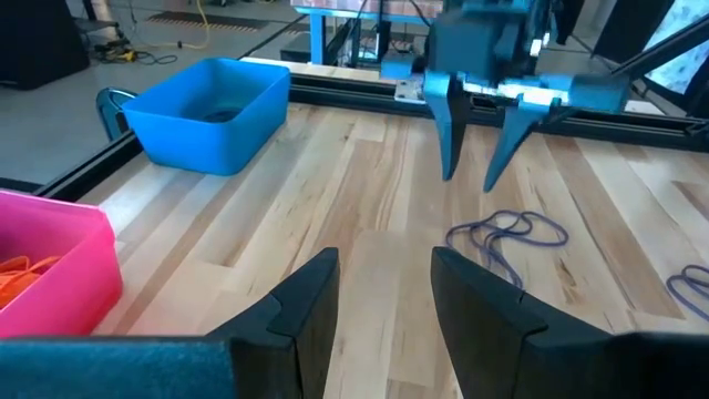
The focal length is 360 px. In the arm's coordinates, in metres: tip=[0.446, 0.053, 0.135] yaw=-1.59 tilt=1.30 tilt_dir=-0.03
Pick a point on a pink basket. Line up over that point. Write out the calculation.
Pink basket: at (50, 227)
Where the gripper would land: below the image
Error right in the image ≈ -0.227 m
Error up in the image ≈ 0.119 m
Image right, in the arm's axes = (cos(yaw), sin(yaw)) = (cos(-1.59), sin(-1.59)) = (-0.019, -1.000)
Image up, in the arm's axes = (-sin(yaw), cos(yaw)) = (1.000, -0.019)
Move = error right * image right + error up * image up = -0.227 * (-0.019, -1.000) + 0.119 * (1.000, -0.019) = (0.123, 0.225) m
New position = tip + move = (0.446, 0.053) + (0.123, 0.225) = (0.569, 0.278) m
Distance to move = sqrt(0.123^2 + 0.225^2) = 0.256 m
Already lined up (within 0.02 m)? 0.256 >= 0.02, so no
